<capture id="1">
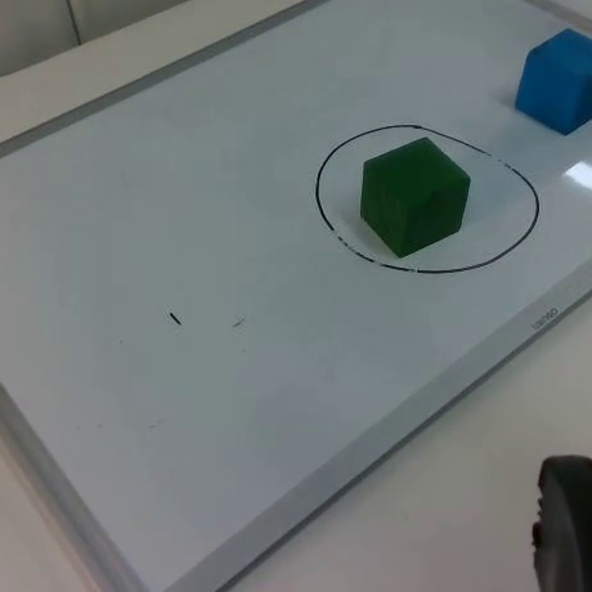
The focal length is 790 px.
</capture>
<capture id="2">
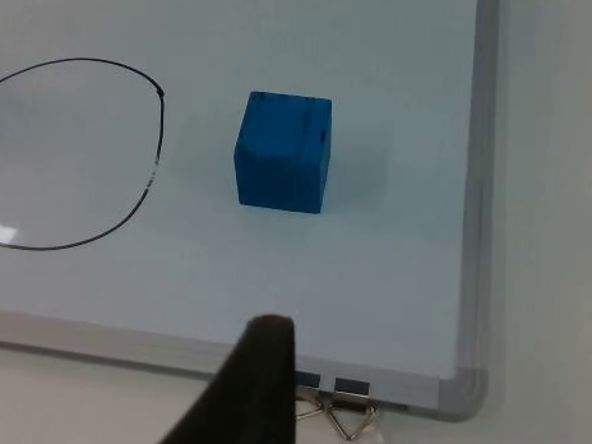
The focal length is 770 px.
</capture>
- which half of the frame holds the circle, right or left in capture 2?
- left
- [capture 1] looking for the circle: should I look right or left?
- right
